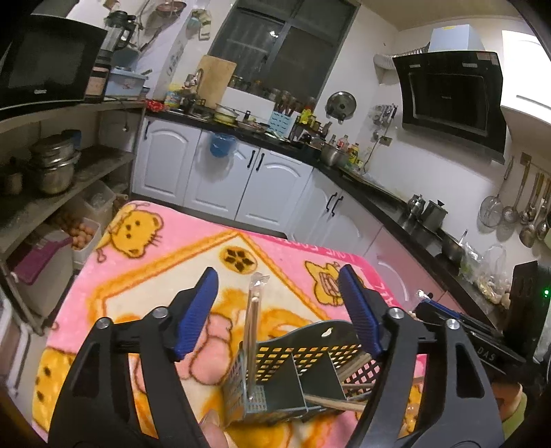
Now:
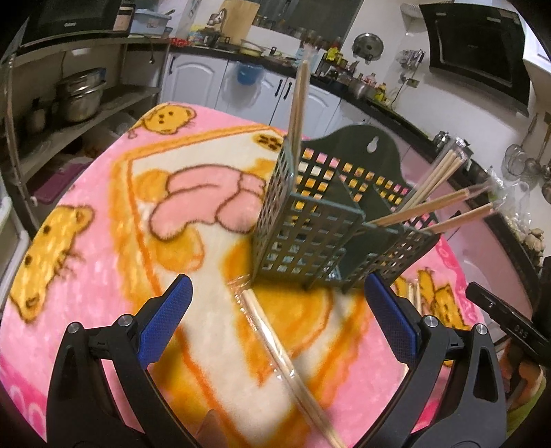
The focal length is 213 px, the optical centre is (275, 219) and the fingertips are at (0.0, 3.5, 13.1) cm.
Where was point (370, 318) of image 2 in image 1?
[326, 435]
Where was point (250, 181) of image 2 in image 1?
[217, 324]
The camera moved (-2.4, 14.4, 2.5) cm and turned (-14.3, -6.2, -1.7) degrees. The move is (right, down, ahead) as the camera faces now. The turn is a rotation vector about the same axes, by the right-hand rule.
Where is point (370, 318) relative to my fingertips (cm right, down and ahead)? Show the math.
Same point in image 1: (326, 435)
Lens distortion: too large to triangulate
Depth: about 21.0 cm
Right of the camera: about 11.1 cm
Down from the camera: about 11.5 cm
Offset = (right, down, depth) - fingertips = (11.1, 11.5, 21.0) - (0.0, 3.5, 13.1) = (11.1, 8.0, 7.9) cm
Between the fingers? no
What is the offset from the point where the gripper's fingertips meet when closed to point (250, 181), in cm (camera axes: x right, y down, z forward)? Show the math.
Same point in image 1: (217, 324)
Lens distortion: too large to triangulate
Depth: about 32.4 cm
Right of the camera = (x - centre x) * depth / focal length = (250 - 275) * 32.4 / 213 = -3.8 cm
Down from the camera = (y - centre y) * depth / focal length = (181 - 219) * 32.4 / 213 = -5.8 cm
Offset = (right, down, depth) - fingertips = (-3.8, -5.8, 32.4) - (0.0, 3.5, 13.1) = (-3.8, -9.3, 19.3) cm
Between the fingers? no
